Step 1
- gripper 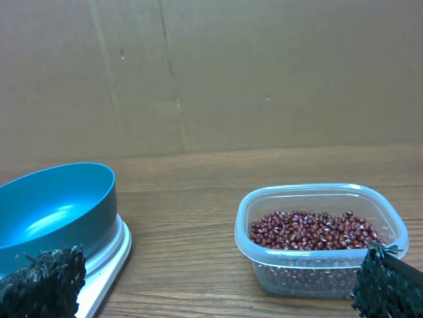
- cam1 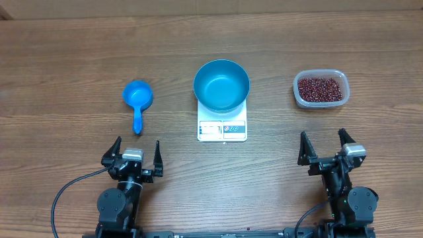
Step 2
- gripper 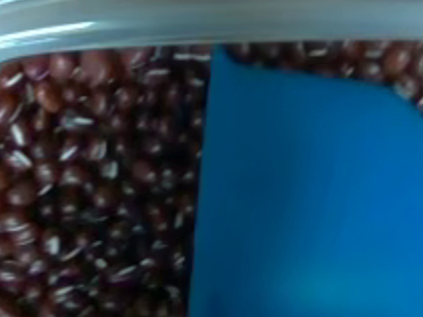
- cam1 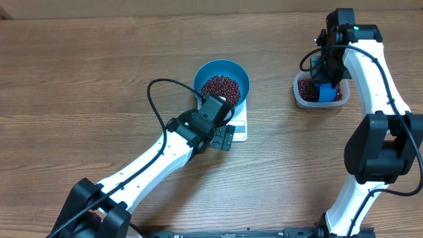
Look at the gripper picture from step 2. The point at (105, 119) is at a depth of 150 millimetres.
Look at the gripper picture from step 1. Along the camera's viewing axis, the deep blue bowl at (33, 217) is 390 millimetres out.
